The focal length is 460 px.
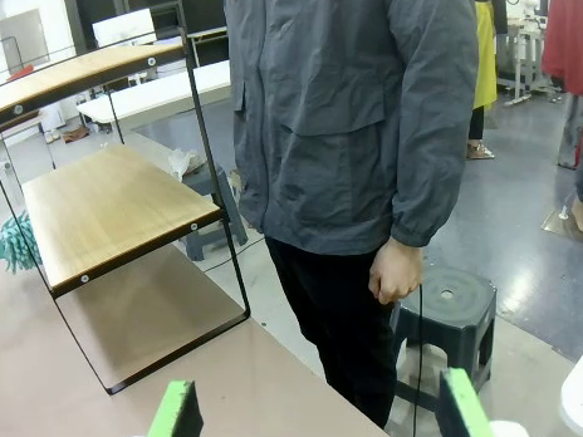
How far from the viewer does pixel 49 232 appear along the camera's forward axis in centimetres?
50.8

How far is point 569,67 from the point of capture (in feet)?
5.741

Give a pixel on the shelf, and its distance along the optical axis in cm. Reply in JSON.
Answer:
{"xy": [109, 207], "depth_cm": 54.5}

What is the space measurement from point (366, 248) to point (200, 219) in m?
0.327

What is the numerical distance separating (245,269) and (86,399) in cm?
172.0

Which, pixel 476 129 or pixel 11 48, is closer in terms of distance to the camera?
pixel 476 129

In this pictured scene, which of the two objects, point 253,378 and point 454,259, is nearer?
point 253,378

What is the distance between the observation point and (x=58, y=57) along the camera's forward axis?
5.349m

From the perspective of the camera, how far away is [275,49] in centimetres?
62.2

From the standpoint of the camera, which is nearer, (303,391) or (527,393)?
(303,391)

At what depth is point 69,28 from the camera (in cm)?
532.4

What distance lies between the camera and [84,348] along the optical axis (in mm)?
556

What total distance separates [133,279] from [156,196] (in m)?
0.202

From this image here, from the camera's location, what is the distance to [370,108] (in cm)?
62.8

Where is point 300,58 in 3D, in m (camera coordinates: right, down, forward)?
(0.013, -0.226, 0.610)

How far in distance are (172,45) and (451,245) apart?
6.424 ft

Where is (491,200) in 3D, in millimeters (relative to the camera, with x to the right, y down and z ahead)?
(1160, -122, 2452)

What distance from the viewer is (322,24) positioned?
0.564 metres
